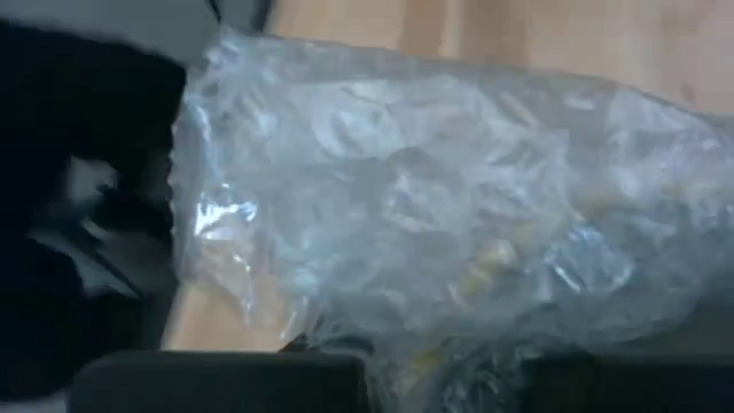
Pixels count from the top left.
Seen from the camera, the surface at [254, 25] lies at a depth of 0.429 m.
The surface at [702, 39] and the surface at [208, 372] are 0.492 m apart.
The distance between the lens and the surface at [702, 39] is 0.350 m.
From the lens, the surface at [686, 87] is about 0.333 m away.
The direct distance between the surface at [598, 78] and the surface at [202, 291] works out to 0.386 m.
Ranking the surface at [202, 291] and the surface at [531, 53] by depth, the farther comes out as the surface at [531, 53].
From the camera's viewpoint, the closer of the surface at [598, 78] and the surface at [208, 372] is the surface at [208, 372].
